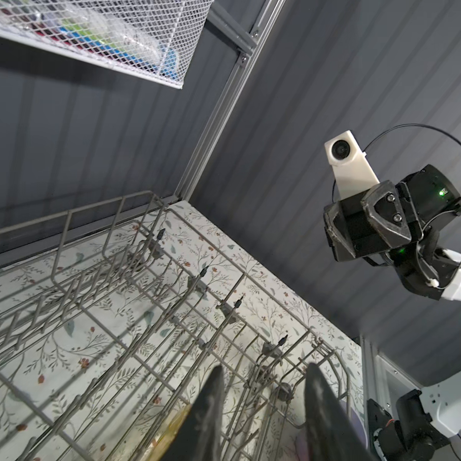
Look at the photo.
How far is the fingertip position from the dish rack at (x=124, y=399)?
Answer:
368 mm
